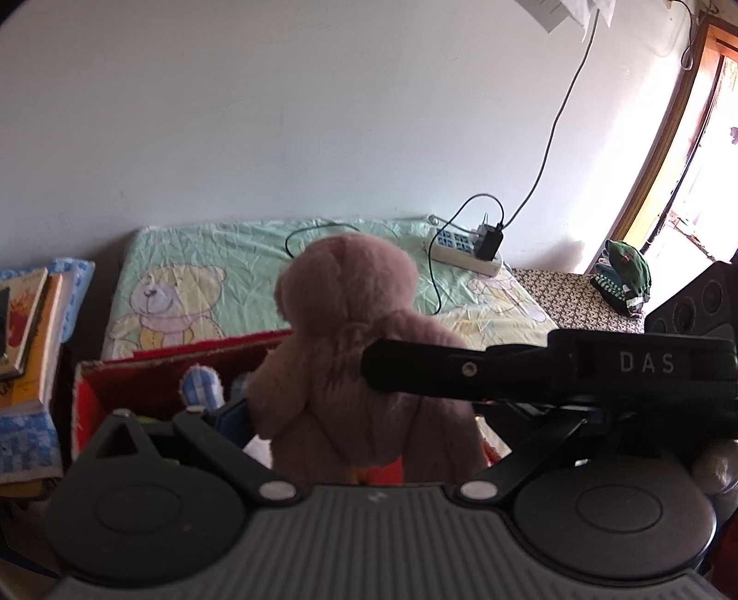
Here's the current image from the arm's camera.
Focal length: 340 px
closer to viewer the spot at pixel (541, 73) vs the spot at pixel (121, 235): The spot at pixel (121, 235)
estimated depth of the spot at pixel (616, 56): 64.8 cm
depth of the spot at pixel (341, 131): 58.2 cm
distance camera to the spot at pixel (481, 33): 51.9 cm
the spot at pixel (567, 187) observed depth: 95.3 cm
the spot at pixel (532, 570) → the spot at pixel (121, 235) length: 71.7 cm
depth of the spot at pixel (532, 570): 3.7 cm
